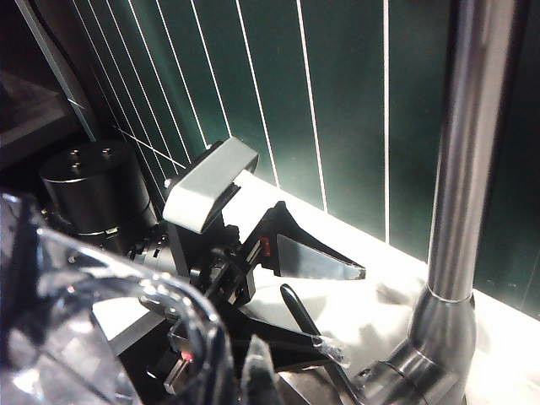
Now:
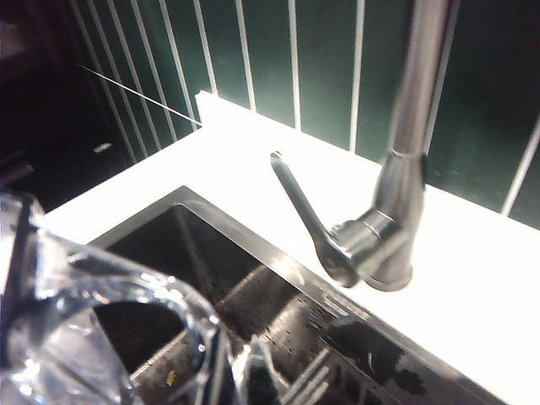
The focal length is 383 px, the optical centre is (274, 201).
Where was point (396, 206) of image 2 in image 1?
[438, 351]
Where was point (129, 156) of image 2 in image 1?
hidden
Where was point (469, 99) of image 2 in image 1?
[525, 210]
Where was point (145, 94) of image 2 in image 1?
[175, 160]
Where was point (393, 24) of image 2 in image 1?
[424, 121]
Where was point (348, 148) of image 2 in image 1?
[382, 239]
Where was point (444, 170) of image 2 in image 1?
[498, 279]
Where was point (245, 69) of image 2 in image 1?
[266, 148]
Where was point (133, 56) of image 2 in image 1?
[161, 126]
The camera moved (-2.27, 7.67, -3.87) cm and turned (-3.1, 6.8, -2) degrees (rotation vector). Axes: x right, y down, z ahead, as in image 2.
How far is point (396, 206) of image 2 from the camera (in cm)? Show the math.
Same point in image 1: (438, 351)
Lens distortion: small
With the camera's turn undone = (438, 351) rotated by (3.1, -6.8, 2) degrees = (379, 327)
Shift in y = 327 - 206 = 121 px
Pixels from centre = 327 - 201 = 126 px
Depth = (focal length * move down - pixels from centre * move ahead) / shift = (383 * 7.67 - 126 * (-3.87)) / 121 = (2937.61 - (-487.62)) / 121 = 3425.23 / 121 = 28.3 cm
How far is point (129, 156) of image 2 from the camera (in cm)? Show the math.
Same point in image 1: hidden, so can't triangulate
Depth: about 96.4 cm
